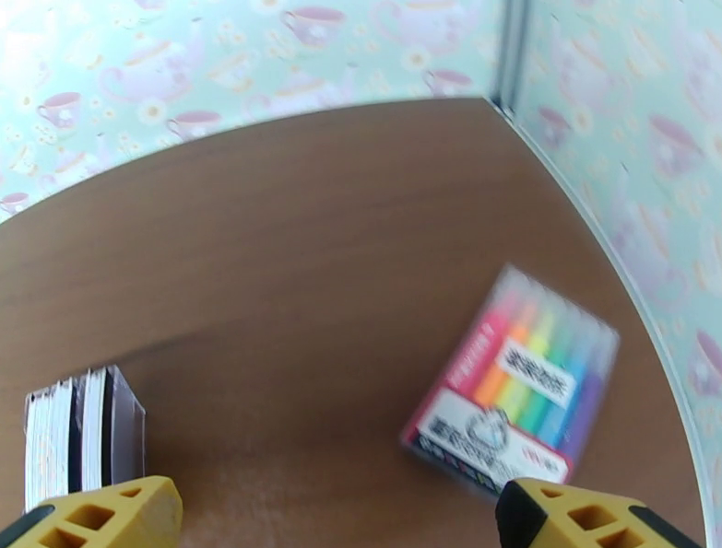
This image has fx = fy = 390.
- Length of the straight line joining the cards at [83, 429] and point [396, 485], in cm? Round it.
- From the cards at [83, 429] to point [396, 485] it is 16 centimetres.
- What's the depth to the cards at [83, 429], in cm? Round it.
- The distance between the lens and the cards at [83, 429] is 13 centimetres.
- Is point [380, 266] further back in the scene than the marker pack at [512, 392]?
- yes
